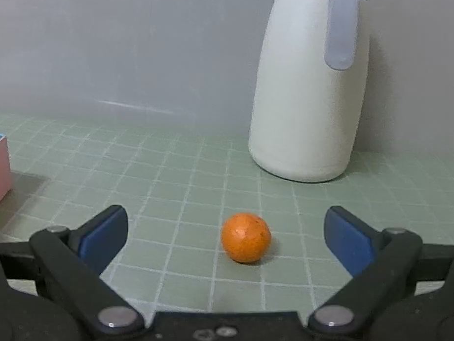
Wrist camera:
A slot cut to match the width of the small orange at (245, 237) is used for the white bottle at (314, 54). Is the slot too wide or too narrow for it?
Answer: too narrow
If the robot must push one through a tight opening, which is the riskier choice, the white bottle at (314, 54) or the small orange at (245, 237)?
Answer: the white bottle
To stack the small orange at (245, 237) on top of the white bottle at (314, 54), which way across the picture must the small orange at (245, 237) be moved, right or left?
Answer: right
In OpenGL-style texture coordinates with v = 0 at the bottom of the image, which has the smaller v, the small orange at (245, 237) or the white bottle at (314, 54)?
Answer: the small orange
